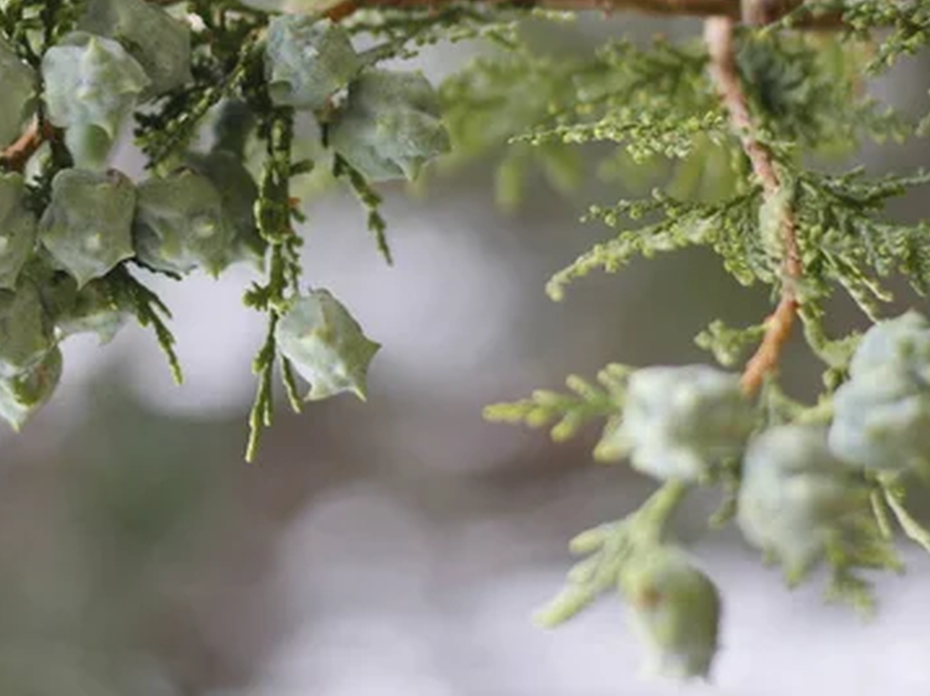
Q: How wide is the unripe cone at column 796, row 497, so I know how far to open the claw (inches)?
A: 0.6 inches
